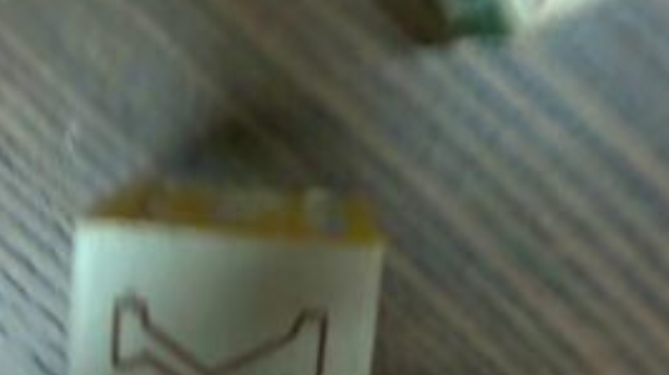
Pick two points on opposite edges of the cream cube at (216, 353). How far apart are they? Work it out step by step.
Physical size ≈ 3.0 cm
Endpoints: (71, 339), (371, 369)
Apparent size = √((371 − 71)² + (369 − 339)²) = 301 px
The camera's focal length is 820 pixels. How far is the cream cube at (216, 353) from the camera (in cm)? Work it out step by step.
Depth = focal length × physical size / apparent size = 820 × 3.0 / 301 = 8.2 cm
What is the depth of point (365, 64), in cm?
10.3
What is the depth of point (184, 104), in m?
0.106
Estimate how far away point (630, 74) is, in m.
0.100
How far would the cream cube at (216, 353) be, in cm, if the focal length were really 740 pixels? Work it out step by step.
Depth = focal length × physical size / apparent size = 740 × 3.0 / 301 = 7.4 cm
